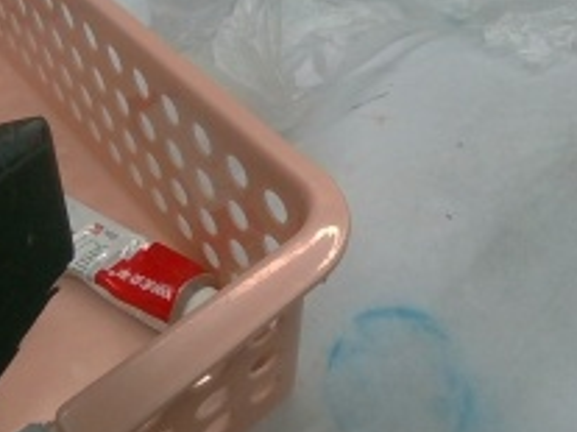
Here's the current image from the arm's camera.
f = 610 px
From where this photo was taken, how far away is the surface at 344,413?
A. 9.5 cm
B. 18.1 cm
B
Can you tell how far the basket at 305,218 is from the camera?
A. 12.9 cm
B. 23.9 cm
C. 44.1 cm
A
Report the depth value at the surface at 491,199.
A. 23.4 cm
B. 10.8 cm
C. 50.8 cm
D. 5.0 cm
A
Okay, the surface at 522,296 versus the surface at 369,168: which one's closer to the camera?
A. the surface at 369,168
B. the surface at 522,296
B
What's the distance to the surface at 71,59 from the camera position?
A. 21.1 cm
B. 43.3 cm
A
